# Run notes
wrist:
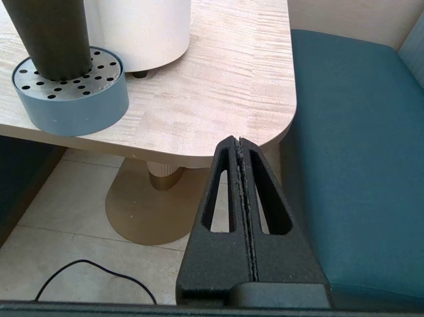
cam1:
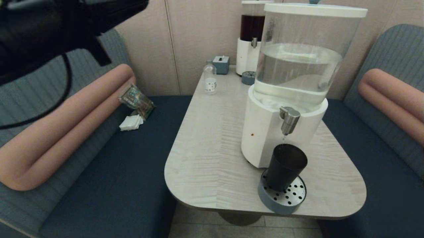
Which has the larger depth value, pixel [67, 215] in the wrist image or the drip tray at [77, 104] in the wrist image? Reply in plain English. Pixel [67, 215] in the wrist image is farther.
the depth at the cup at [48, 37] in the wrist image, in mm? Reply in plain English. Estimated at 268 mm.
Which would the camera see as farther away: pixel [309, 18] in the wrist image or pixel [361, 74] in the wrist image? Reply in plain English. Pixel [309, 18] in the wrist image, it's more distant.
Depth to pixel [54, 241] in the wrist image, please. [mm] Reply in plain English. Pixel [54, 241] in the wrist image sits about 928 mm away.
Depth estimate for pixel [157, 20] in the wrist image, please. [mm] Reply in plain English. Around 355 mm.
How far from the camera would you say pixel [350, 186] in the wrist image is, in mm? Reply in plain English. Pixel [350, 186] in the wrist image sits about 716 mm away.
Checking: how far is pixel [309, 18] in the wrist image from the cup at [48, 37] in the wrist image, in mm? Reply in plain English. It comes to 1504 mm.
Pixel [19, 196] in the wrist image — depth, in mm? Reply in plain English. Approximately 923 mm.
